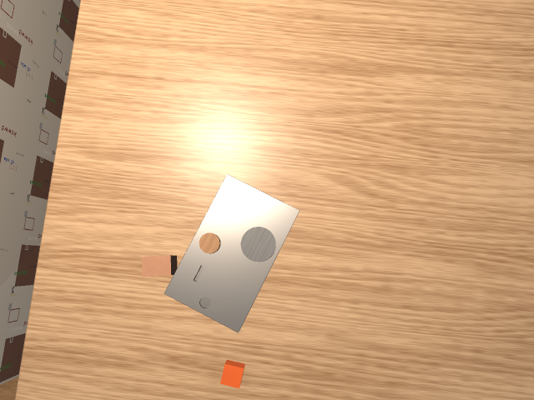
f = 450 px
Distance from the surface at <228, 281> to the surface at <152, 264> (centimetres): 11.2
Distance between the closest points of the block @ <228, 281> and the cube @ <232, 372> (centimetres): 5.0
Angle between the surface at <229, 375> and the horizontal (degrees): 0
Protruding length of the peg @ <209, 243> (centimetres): 1.0
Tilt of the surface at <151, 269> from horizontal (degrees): 0
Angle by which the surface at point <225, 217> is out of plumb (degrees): 90
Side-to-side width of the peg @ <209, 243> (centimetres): 2.5
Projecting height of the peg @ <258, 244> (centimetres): 3.4
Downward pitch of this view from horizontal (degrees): 82
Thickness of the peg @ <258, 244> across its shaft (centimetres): 4.0
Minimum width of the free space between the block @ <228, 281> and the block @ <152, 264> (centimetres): 1.0
